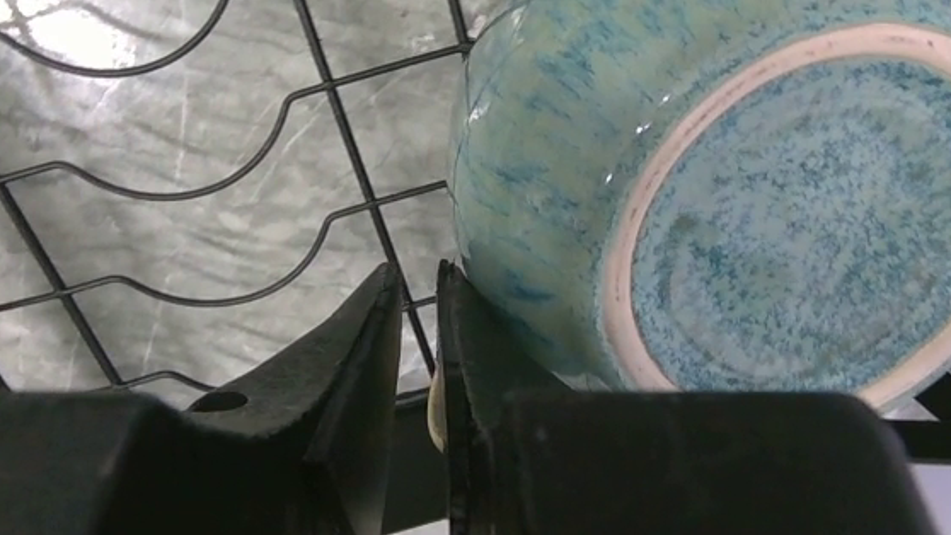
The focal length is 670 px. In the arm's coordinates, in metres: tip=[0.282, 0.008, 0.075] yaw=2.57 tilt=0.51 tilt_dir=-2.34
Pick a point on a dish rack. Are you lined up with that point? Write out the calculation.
Dish rack: pixel (941, 404)
Where the gripper would land: (405, 190)
Offset right in the image ~ 0.125 m
Offset up in the image ~ -0.033 m
Image right, in the arm's axes = (cos(yaw), sin(yaw)) = (cos(2.57), sin(2.57)) = (-0.841, 0.541)
Image up, in the arm's axes = (-sin(yaw), cos(yaw)) = (-0.541, -0.841)
Move = offset right * image right + offset up * image up = 0.125 * (-0.841, 0.541) + (-0.033) * (-0.541, -0.841) = (-0.087, 0.095) m
New position = tip + move = (0.282, 0.008) + (-0.087, 0.095) = (0.195, 0.103) m
Distance to move = sqrt((-0.087)**2 + 0.095**2) = 0.129 m
Lined up (within 0.02 m)? 0.129 >= 0.02, so no
